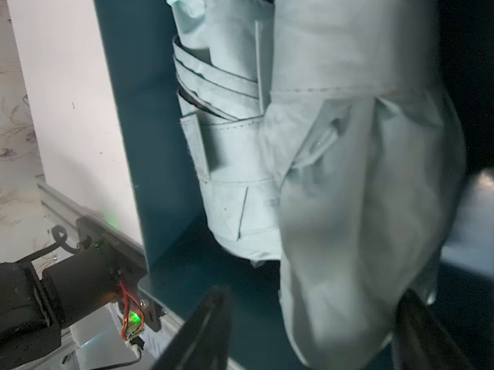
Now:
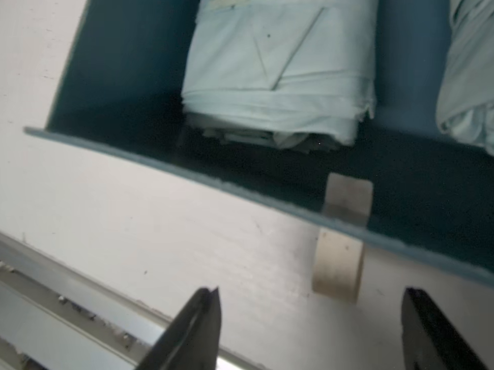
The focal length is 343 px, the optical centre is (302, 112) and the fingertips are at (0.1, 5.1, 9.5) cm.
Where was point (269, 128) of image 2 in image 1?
[247, 257]
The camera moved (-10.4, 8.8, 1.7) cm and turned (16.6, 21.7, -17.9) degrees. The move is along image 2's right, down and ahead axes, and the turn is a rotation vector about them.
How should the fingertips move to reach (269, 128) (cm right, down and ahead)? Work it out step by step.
In image 1: (247, 257)
Lens distortion: small
Without the rotation = (247, 257) rotated by (-16.6, -21.7, 17.9) degrees = (-15, 380)
Disparity in x = -15 − 269 = -284 px
Pixels from centre = -15 − 302 = -317 px
Depth = (focal length × move right − pixels from centre × move ahead) ÷ disparity = (343 × (-10.4) − (-317) × 1.7) ÷ (-284) = (-3567.2 − (-538.9)) ÷ (-284) = -3028.3 ÷ (-284) = 10.7 cm
Right of the camera = (x − centre x) × depth ÷ focal length = (269 − 302) × 10.7 ÷ 343 = -1.0 cm
Down from the camera = (y − centre y) × depth ÷ focal length = (128 − 112) × 10.7 ÷ 343 = 0.5 cm
Offset = (right, down, depth) − fingertips = (-1.0, 0.5, 10.7) − (0.1, 5.1, 9.5) = (-1.1, -4.6, 1.2) cm
Would the fingertips close on that exact spot? no
